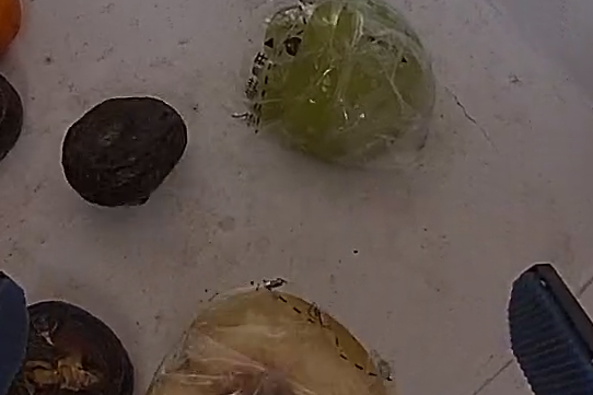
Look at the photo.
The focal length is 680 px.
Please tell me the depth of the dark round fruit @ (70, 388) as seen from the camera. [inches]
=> 6.8 inches
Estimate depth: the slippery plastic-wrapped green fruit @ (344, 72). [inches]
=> 8.1 inches
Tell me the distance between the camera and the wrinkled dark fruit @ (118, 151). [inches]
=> 7.8 inches
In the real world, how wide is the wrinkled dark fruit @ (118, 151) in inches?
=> 1.5 inches
